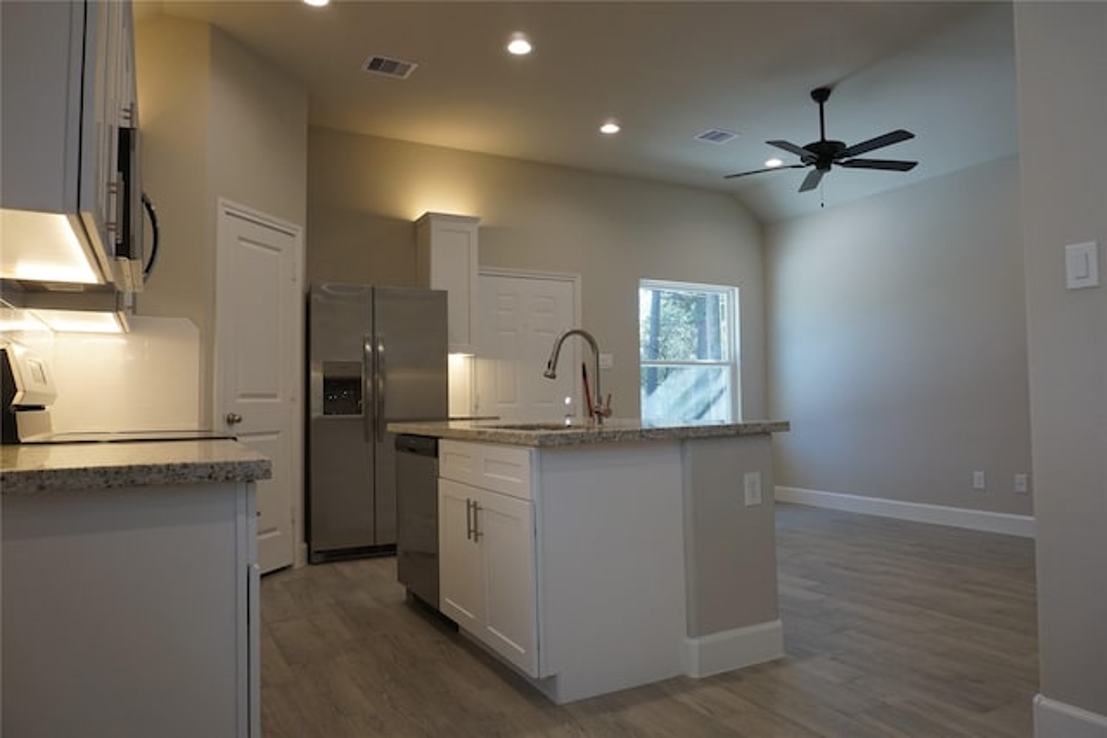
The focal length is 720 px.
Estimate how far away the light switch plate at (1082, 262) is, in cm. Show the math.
Opposite edges: (1082, 242), (1082, 288)
Real size ≈ 12.3 cm
Size in pixels = 288 - 242 = 46 px
Depth = focal length * real size / size in pixels = 720 * 12.3 / 46 = 192.5 cm
